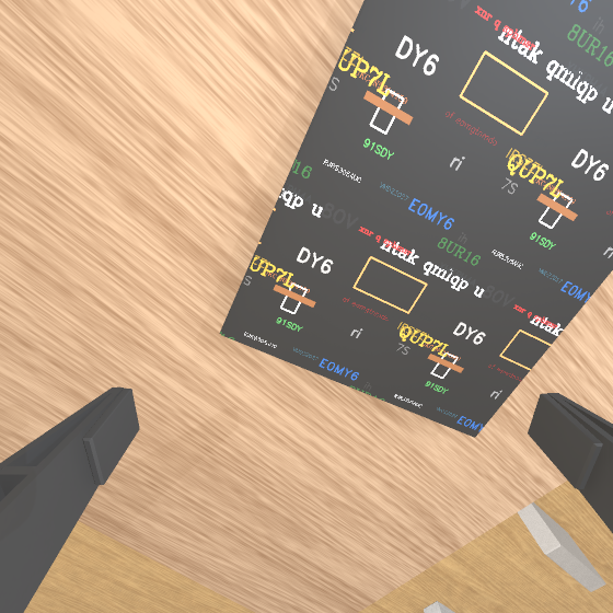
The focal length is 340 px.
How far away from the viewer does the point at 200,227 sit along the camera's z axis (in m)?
0.168

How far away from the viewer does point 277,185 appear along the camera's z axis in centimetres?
16.2

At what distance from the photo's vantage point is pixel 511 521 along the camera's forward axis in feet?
5.186

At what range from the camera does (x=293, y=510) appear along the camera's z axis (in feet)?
0.792

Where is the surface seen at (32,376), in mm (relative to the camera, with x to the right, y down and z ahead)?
(-158, 40, 196)

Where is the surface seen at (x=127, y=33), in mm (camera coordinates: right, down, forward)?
(-73, -112, 139)

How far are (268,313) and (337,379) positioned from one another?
5.3 centimetres

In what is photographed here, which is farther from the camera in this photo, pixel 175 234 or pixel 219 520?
pixel 219 520

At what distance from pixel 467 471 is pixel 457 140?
0.208 m

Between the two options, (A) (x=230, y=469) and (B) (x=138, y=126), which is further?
(A) (x=230, y=469)

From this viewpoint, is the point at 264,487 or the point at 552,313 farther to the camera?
the point at 264,487

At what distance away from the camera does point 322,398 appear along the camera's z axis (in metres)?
0.207

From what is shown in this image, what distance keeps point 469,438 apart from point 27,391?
273 mm

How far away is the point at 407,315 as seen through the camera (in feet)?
0.560

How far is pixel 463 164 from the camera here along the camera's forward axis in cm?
14.6

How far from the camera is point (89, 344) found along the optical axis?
0.190 metres

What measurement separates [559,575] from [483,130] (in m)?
2.474

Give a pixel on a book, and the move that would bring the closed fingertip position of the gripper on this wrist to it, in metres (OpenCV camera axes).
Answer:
[442,205], offset (0.053, -0.074, 0.059)
